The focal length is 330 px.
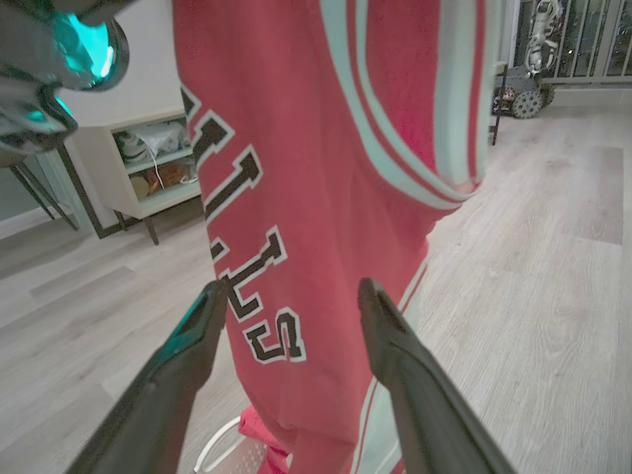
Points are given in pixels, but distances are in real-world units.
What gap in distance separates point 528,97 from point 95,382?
3328 millimetres

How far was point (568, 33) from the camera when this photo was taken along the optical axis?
10.090ft

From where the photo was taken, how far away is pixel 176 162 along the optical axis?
5.111 ft

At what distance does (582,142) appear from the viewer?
81.16 inches

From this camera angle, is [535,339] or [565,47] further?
[565,47]

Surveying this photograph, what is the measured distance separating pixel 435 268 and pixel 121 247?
1.33 metres

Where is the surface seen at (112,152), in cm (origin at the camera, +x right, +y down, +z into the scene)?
(-84.7, -35.2, 129.6)

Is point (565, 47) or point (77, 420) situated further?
point (565, 47)

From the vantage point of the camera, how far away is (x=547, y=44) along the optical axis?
2.67 m

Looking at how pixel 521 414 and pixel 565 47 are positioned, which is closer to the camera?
pixel 521 414

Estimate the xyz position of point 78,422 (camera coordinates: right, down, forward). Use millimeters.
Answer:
(-519, 407, 668)

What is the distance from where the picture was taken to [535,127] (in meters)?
2.49

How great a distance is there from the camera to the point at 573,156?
1842 mm

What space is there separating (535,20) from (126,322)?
345.7 cm

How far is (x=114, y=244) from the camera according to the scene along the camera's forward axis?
1.47 metres

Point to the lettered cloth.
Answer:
(316,197)

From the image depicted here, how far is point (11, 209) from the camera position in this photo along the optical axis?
1.89 m

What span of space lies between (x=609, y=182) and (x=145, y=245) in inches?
81.34
